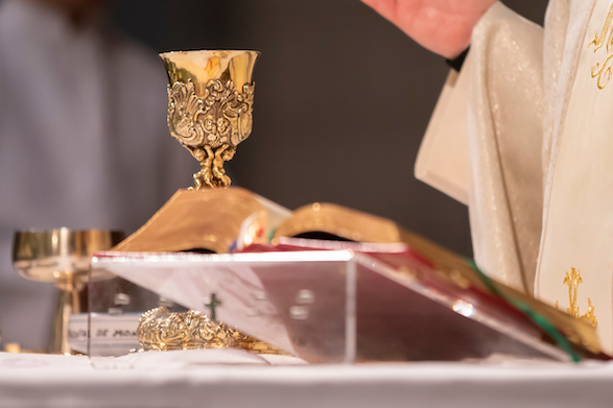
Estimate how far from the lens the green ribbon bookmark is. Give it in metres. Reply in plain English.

From the viewpoint of this photo, the green ribbon bookmark is 1.13 m away.

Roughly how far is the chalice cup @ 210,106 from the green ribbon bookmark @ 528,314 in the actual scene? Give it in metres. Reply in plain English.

The real-world distance between the chalice cup @ 210,106 and the green ribbon bookmark @ 528,314 is approximately 0.61 m.

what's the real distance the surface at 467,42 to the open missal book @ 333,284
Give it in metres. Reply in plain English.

The surface at 467,42 and the open missal book @ 333,284 sit about 1.33 m from each other.

